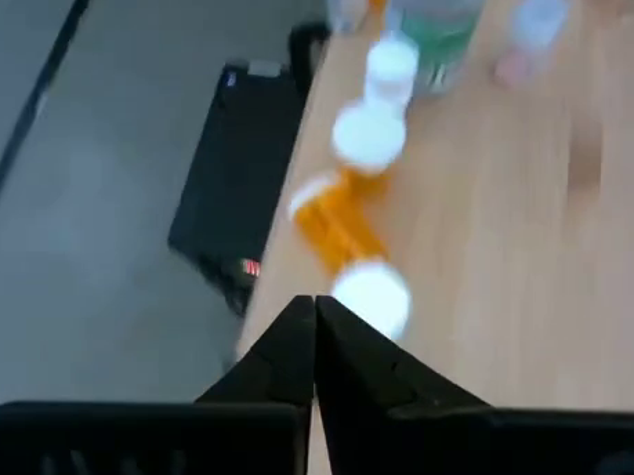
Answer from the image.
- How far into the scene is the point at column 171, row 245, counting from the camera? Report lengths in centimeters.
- roughly 89.3 cm
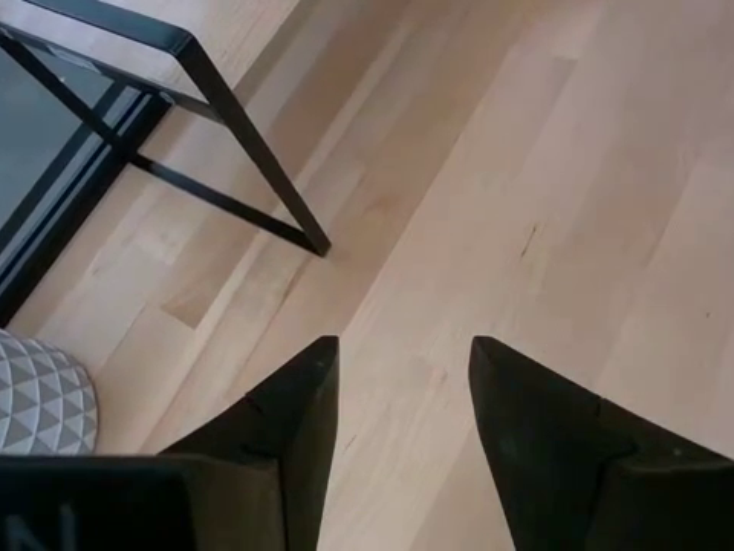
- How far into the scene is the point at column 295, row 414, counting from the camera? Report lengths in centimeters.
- roughly 7.1 cm
